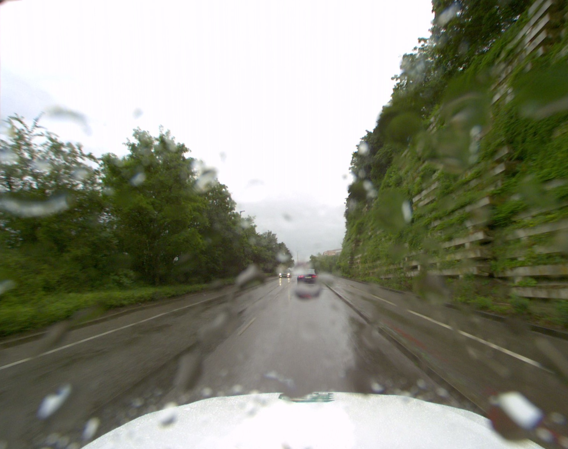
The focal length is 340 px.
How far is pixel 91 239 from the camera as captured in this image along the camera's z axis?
42.8 ft

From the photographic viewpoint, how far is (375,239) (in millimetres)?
27990

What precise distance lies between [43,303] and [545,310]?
12.4 m

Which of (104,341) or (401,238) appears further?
(401,238)

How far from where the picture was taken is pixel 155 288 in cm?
1540

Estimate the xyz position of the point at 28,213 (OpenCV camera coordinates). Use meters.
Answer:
(-8.91, -0.31, 12.45)

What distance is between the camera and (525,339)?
17.9 feet

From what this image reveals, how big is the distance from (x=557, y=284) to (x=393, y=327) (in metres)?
4.66

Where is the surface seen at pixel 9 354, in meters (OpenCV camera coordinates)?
(-4.95, 2.34, 6.14)

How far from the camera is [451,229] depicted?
13621 mm

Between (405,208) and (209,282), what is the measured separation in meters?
15.4

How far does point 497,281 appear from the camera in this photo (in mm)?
10493

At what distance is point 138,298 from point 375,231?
23.3m

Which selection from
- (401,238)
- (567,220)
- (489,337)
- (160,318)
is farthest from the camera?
(401,238)

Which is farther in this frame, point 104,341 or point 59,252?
point 59,252

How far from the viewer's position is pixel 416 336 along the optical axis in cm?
617

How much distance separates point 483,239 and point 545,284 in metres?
3.03

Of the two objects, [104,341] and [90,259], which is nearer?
[104,341]

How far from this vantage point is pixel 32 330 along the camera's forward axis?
7.69 metres

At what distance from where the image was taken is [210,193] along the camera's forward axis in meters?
27.1

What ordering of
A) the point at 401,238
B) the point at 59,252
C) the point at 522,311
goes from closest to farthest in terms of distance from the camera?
1. the point at 522,311
2. the point at 59,252
3. the point at 401,238

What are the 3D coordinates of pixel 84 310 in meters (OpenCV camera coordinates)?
(-5.67, 2.45, 9.72)

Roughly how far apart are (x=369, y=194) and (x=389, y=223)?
21.7 metres
